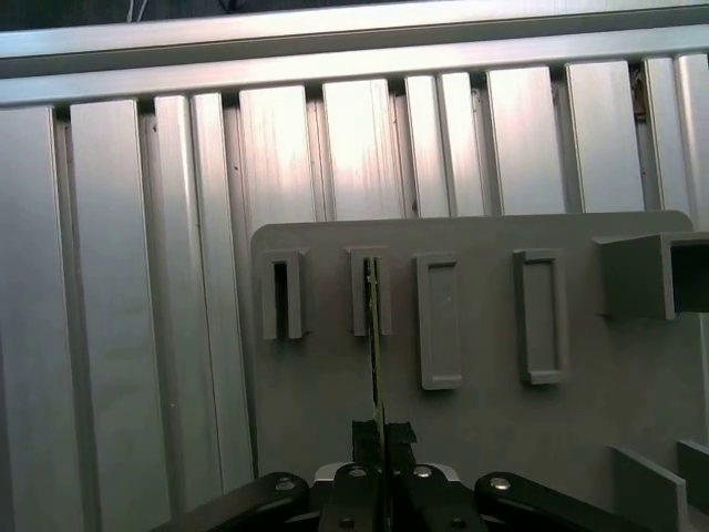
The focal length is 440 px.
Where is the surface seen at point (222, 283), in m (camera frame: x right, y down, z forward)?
(-0.061, 0.005, 0.206)

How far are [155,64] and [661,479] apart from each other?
0.285m

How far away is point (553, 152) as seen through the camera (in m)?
0.210

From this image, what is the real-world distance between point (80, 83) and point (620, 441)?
0.303 m

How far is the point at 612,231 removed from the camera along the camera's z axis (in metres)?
0.203

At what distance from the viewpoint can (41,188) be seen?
0.205 m

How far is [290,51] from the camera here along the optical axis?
21.1 cm

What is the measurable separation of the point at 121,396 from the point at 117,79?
15.0cm

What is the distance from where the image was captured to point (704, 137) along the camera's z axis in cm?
21.3

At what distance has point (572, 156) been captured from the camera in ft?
0.696

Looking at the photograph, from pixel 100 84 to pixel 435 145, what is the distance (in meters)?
0.163

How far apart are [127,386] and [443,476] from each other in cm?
15.6

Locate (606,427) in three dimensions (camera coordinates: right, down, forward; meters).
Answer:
(0.117, 0.071, 0.200)

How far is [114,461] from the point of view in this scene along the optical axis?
0.200m

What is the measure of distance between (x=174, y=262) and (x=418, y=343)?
0.119 metres

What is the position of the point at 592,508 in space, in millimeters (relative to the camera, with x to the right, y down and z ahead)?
(53, 52, 96)

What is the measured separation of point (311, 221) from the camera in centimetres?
20.6

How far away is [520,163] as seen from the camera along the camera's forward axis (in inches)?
8.27
